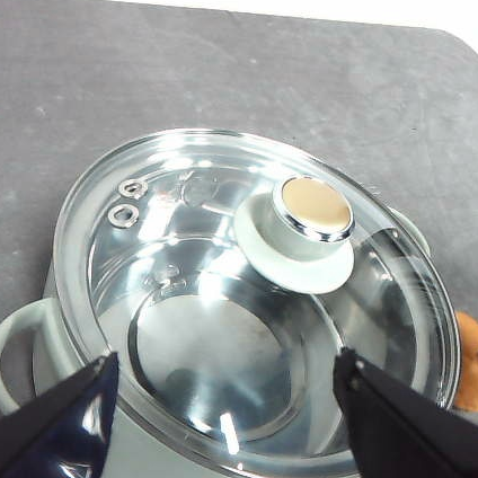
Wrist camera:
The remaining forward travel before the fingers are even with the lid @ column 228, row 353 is 23.2 cm.
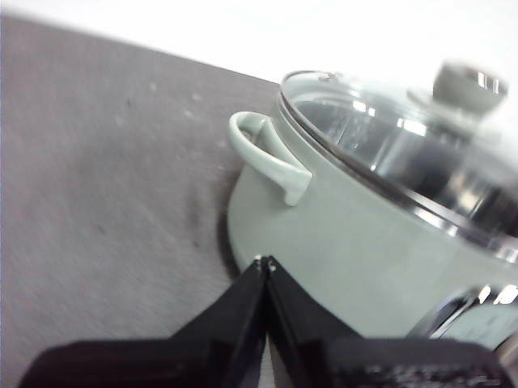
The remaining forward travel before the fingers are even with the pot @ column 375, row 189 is 6.2 cm.
